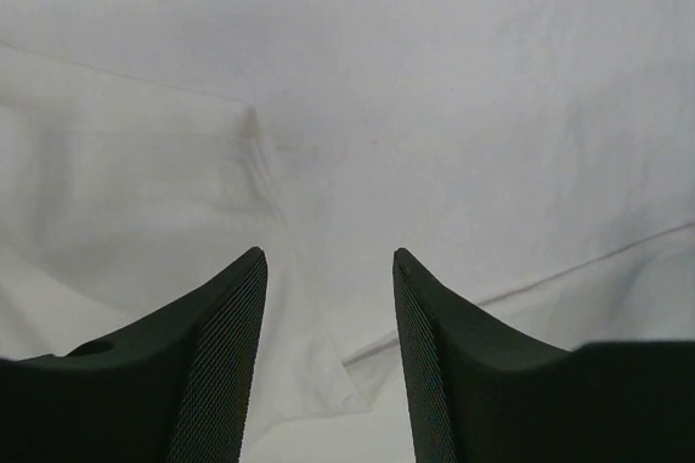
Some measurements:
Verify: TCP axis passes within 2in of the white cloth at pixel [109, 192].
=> No.
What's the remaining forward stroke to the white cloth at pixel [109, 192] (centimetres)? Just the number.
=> 3.9
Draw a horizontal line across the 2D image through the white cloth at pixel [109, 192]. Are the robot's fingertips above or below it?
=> Below.
